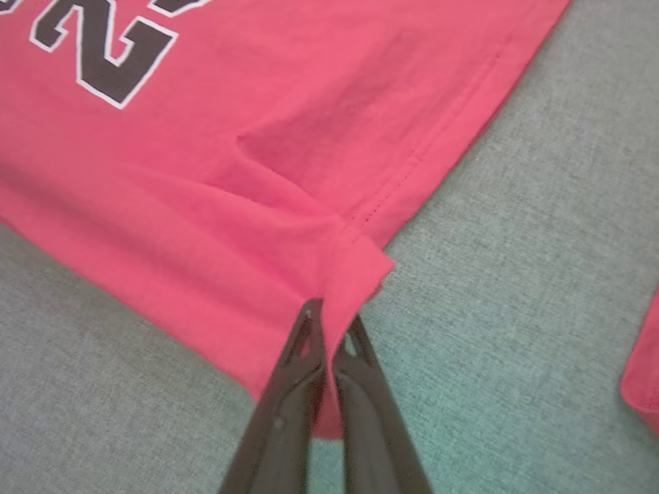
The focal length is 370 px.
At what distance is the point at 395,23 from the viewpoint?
16.8 centimetres

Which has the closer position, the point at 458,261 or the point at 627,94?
the point at 458,261

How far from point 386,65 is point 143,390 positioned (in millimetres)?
163

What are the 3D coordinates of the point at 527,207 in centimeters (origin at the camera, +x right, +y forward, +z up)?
(7.7, 14.7, 1.5)

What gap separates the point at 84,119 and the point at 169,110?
0.04 meters

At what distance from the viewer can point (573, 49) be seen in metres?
0.17

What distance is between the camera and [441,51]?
0.17 m

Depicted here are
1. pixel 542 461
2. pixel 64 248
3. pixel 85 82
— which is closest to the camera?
pixel 542 461

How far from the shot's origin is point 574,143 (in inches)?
6.10

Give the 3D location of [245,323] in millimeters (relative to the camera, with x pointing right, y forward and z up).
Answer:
(-30, 129, -27)

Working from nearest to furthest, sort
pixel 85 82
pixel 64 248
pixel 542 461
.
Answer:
pixel 542 461, pixel 64 248, pixel 85 82

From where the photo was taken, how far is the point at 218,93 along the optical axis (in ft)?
0.54

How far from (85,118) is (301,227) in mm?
115

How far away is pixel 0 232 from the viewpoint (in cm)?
15.8

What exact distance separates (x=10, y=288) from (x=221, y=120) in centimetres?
11.4

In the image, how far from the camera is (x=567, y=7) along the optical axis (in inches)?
7.02

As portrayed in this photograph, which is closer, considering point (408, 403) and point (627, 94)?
point (408, 403)

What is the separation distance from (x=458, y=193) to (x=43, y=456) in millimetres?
193

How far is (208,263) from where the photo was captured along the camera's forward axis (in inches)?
5.20

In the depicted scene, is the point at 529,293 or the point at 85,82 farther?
the point at 85,82

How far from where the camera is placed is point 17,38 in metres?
0.18

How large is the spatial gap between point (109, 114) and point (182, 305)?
9.5cm

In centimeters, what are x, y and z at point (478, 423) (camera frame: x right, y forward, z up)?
(5.3, 12.6, -6.2)
